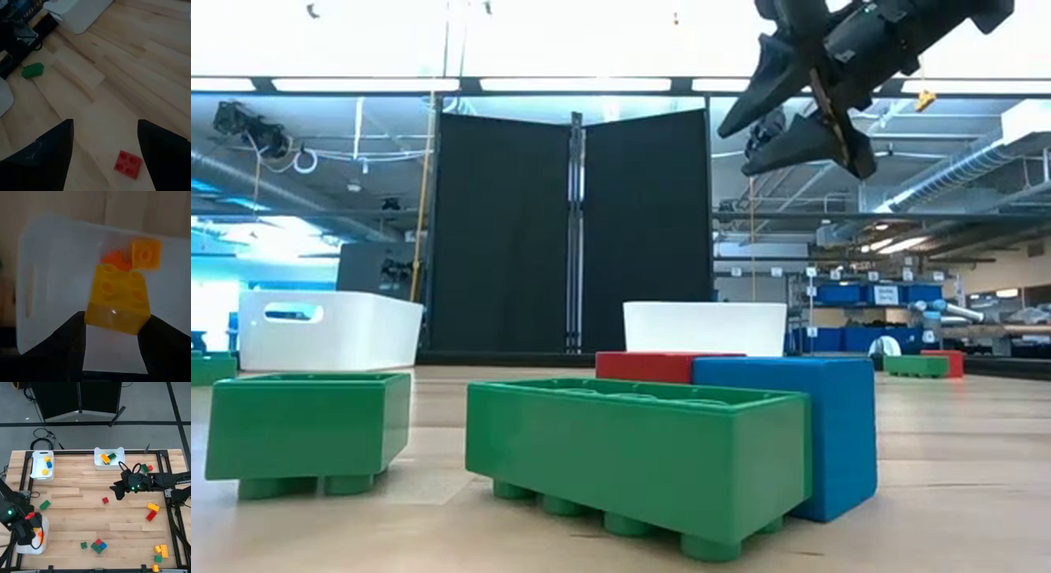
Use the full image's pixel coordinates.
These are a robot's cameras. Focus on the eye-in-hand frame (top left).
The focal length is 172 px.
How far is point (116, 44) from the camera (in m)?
0.41
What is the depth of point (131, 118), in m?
0.30
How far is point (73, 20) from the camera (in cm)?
44.9
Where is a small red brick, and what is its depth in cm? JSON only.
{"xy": [127, 163], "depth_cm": 25.4}
